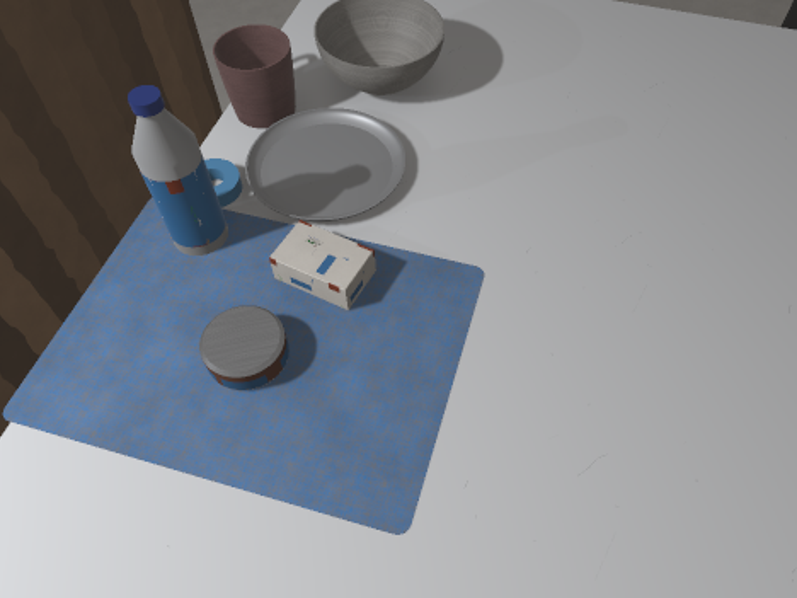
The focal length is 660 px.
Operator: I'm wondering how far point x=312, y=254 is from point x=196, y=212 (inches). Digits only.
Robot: 5.2
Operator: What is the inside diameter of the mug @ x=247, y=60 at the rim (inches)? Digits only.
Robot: 3.6
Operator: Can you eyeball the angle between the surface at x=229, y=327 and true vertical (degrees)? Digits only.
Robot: 90
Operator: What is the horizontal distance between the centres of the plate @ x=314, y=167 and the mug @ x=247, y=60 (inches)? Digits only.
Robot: 5.9
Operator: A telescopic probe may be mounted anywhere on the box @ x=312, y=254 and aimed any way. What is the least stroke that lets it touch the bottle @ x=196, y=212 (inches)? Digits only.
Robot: 3.2
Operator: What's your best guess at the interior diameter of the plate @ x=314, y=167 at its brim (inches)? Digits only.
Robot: 7.7
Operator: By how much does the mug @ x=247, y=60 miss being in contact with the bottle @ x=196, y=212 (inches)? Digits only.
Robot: 6.0
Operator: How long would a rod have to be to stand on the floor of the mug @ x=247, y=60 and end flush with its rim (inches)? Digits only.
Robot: 3.3
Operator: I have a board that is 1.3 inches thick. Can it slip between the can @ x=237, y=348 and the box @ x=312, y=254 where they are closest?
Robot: yes
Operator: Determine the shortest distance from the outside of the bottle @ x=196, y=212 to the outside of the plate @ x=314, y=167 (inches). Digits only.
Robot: 1.8
